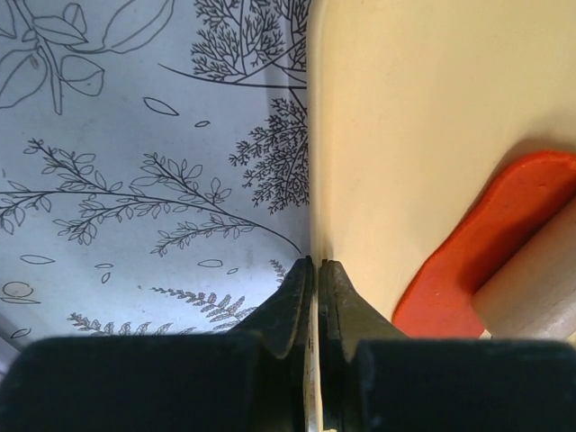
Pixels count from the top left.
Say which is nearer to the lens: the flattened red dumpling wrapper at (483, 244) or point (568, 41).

point (568, 41)

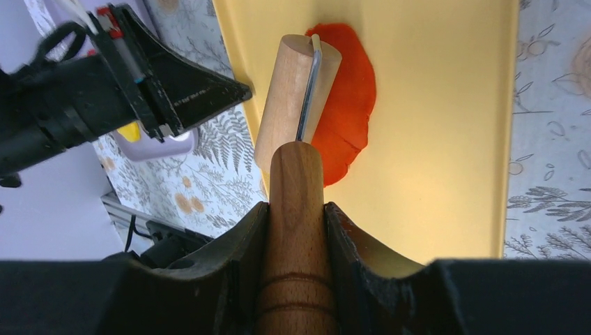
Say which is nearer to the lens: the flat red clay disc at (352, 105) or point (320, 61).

point (320, 61)

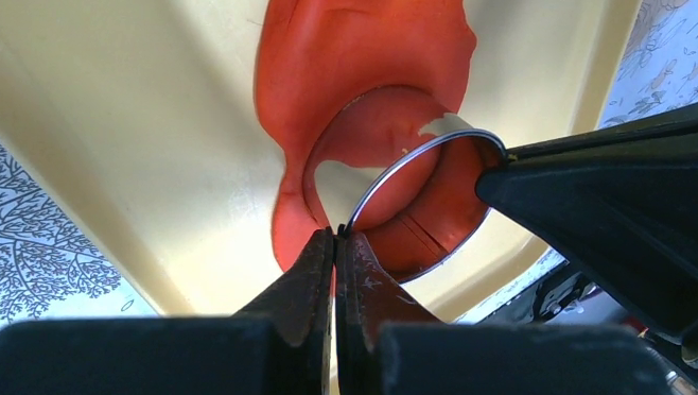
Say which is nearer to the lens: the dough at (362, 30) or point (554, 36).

the dough at (362, 30)

